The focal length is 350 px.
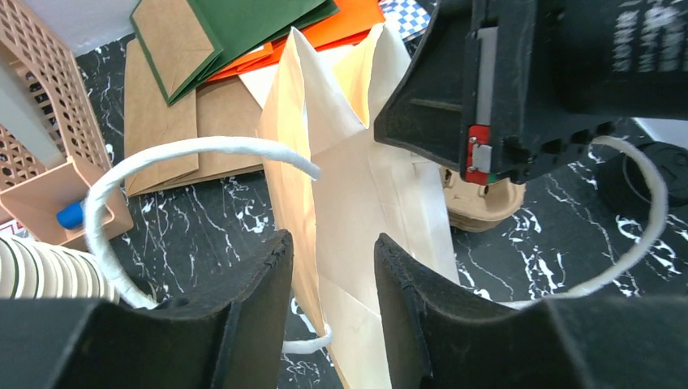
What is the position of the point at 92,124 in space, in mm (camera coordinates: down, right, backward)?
(-103, -343, -486)

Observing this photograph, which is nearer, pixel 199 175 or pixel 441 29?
pixel 441 29

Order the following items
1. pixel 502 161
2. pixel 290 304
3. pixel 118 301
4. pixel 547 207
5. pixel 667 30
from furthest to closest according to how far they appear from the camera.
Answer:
1. pixel 547 207
2. pixel 290 304
3. pixel 118 301
4. pixel 502 161
5. pixel 667 30

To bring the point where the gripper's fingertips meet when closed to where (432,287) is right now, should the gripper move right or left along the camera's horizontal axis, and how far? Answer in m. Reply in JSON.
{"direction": "right", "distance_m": 0.026}

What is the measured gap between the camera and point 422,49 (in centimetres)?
14.5

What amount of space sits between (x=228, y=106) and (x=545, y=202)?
17.21 inches

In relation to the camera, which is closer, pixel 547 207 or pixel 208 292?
pixel 208 292

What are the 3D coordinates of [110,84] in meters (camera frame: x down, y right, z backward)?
(-0.170, -0.340, -0.520)

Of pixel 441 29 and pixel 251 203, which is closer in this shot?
pixel 441 29

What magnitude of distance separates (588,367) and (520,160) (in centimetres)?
9.3

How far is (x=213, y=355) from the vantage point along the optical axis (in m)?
0.060

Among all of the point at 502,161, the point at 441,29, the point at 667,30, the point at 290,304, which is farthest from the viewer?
the point at 290,304

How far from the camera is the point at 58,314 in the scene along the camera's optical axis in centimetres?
3.3

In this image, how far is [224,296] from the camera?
0.266ft

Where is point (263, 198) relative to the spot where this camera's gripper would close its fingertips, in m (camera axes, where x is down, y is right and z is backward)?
(-0.016, -0.096, -0.313)

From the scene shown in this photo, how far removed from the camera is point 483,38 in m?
0.106

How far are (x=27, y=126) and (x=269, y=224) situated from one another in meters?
0.265

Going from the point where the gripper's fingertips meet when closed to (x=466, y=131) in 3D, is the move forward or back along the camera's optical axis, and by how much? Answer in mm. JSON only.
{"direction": "back", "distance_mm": 31}

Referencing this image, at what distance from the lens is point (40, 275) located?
24.3 cm

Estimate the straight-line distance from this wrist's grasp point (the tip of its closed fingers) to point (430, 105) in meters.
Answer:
0.072

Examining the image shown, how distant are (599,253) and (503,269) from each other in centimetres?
12.5

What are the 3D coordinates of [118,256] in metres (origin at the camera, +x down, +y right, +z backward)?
(0.074, -0.278, -0.440)

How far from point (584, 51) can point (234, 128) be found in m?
0.414

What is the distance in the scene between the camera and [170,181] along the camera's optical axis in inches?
16.93

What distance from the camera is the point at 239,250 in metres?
0.442

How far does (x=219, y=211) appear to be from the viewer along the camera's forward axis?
1.501 feet

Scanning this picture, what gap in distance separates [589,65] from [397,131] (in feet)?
0.299
